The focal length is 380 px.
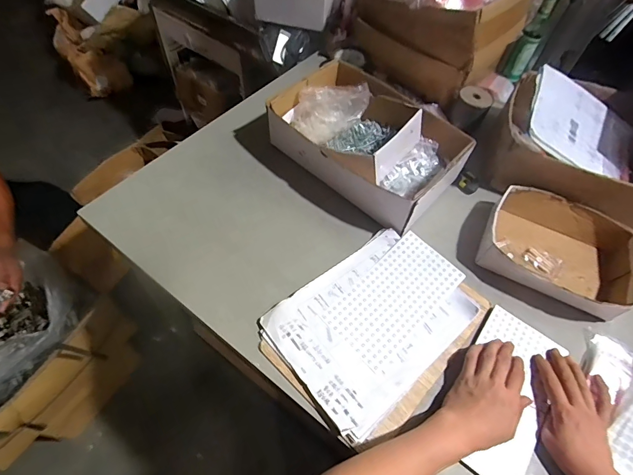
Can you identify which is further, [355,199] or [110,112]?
[110,112]

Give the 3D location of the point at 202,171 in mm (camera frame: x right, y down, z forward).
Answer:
(-224, -130, 737)

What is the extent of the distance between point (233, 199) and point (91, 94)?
1704mm

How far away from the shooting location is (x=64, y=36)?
2.050 m

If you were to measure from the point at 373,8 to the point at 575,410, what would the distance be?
88.8cm

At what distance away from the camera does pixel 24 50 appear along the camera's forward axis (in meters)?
2.113

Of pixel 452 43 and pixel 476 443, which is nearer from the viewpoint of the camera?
pixel 476 443

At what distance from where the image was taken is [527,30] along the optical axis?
3.384 feet

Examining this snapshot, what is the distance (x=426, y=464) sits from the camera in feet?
1.463

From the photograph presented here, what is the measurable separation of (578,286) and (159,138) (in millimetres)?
1608

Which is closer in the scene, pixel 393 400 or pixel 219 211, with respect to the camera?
pixel 393 400

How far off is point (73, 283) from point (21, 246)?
0.512 feet

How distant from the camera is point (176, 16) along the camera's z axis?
1.260 metres

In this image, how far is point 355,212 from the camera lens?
731mm

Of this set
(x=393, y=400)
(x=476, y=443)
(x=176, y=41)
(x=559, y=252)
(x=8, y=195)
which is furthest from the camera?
(x=176, y=41)

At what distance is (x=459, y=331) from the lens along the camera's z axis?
23.70 inches

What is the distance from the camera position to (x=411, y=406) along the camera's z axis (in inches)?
21.38

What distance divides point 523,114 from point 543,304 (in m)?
0.398

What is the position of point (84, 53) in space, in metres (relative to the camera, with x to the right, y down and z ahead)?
(-1.194, -0.949, 1.937)

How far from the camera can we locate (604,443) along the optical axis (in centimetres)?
49.2

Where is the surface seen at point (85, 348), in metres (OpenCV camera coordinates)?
(-0.575, 0.276, 0.934)

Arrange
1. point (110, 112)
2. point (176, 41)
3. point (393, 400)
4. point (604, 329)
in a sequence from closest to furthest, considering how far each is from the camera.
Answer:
point (393, 400) → point (604, 329) → point (176, 41) → point (110, 112)

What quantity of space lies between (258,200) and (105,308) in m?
0.608
